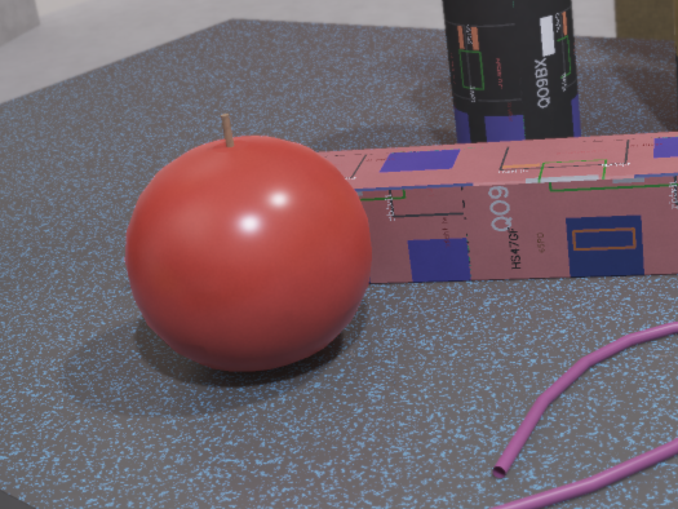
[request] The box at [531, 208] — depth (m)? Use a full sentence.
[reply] In this image, the depth of the box at [531, 208] is roughly 0.457 meters.
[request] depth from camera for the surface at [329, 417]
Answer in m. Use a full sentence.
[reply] The distance between the lens and the surface at [329, 417] is 0.397 meters.
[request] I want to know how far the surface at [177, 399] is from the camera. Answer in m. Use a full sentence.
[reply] The distance between the camera and the surface at [177, 399] comes out to 0.422 meters.
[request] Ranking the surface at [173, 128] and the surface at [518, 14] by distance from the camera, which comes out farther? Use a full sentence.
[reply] Of the surface at [173, 128] and the surface at [518, 14], the more distant from the viewpoint is the surface at [173, 128].
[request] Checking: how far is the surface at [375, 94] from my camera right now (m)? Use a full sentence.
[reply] From where the picture was taken, the surface at [375, 94] is about 0.716 meters away.
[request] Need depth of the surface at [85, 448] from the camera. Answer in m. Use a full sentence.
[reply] From where the picture was taken, the surface at [85, 448] is about 0.401 meters away.
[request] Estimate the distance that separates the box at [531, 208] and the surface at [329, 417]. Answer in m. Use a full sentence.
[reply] The 3D distance between the box at [531, 208] and the surface at [329, 417] comes to 0.112 meters.
